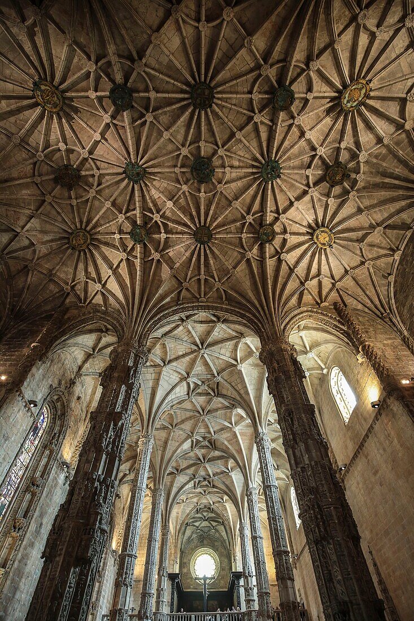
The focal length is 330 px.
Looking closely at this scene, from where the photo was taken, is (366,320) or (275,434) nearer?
(366,320)

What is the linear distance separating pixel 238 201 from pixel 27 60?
10.0m

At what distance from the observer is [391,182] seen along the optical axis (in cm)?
1505

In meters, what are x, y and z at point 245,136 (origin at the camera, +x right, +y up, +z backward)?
(1.76, 7.85, -14.96)

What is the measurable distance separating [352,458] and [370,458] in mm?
1584

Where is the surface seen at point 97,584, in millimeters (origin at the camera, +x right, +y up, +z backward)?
(-7174, -17916, -21672)

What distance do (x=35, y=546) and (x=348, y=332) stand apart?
17.0m

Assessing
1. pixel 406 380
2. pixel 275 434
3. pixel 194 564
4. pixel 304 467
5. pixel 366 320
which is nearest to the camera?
pixel 304 467

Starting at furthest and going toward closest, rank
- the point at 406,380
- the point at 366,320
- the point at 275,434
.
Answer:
the point at 275,434 → the point at 366,320 → the point at 406,380

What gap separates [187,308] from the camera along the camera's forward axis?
17.8 m

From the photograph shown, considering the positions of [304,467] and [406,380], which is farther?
[406,380]

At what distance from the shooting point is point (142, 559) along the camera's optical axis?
1168 inches

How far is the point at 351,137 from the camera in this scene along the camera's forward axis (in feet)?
47.5

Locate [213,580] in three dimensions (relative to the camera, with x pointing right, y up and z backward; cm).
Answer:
(64, -2550, -3130)

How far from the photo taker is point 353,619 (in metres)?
7.75

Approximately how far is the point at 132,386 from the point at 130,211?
8.71 metres

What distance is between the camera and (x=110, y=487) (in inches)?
408

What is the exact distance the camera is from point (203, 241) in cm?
1745

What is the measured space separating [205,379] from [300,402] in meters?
10.9

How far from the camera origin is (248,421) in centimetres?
2480

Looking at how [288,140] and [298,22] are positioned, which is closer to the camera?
[298,22]

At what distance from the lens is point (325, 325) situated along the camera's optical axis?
1686cm

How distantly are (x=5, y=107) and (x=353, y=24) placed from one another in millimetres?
13416
